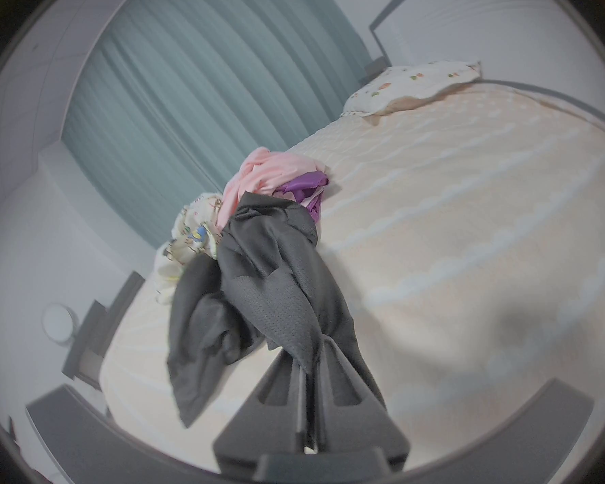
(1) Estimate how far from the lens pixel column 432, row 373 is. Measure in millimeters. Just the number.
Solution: 71
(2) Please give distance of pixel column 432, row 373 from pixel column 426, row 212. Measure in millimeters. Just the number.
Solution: 141
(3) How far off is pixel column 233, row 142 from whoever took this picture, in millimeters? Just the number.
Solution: 1359
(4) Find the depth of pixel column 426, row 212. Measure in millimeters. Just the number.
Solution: 151
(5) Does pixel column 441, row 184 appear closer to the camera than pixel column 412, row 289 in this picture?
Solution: Nope.
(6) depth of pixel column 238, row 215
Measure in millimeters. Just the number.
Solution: 254
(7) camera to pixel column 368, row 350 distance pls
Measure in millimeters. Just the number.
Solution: 104
